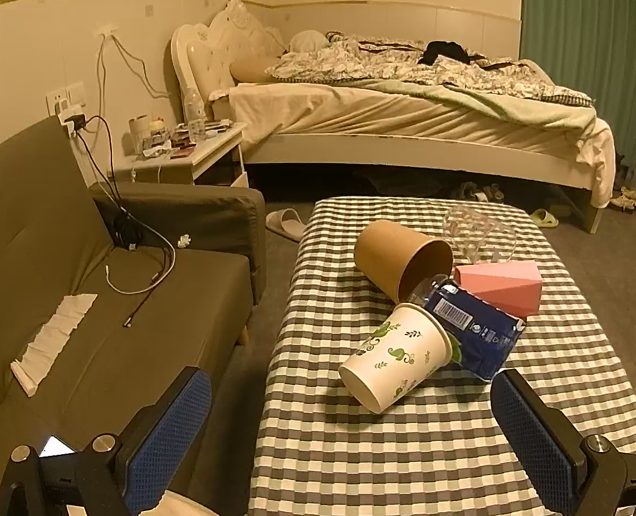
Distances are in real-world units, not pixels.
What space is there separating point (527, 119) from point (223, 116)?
1352 millimetres

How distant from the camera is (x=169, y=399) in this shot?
8.5cm

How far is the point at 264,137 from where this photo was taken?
1449 mm

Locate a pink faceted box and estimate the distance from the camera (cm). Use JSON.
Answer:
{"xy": [499, 285], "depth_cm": 32.6}

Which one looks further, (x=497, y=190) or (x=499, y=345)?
(x=497, y=190)

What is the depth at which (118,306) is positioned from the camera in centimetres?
70.0

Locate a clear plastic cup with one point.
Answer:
[474,229]

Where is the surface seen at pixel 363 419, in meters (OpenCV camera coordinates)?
(0.037, 0.139, 0.270)

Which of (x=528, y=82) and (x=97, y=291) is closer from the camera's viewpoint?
(x=97, y=291)

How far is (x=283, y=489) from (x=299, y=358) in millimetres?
134

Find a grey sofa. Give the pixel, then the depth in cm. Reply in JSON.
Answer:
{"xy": [56, 294], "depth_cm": 70.1}

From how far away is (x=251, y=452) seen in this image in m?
0.721

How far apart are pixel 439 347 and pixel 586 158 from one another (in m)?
1.549

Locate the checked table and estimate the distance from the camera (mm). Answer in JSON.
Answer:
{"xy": [407, 476], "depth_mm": 223}

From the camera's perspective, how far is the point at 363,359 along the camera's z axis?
262mm

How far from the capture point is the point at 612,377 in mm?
258

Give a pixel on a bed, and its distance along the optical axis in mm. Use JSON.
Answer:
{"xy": [418, 121], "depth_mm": 1322}

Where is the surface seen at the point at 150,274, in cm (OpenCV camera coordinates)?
(-42.4, 3.6, 79.3)

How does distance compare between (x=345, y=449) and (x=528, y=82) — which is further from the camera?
(x=528, y=82)

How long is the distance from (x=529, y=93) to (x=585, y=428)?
1488 mm

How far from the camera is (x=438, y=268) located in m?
0.373

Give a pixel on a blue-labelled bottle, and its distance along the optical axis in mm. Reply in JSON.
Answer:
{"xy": [474, 332], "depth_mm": 269}

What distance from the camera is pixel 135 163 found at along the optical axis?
3.451ft
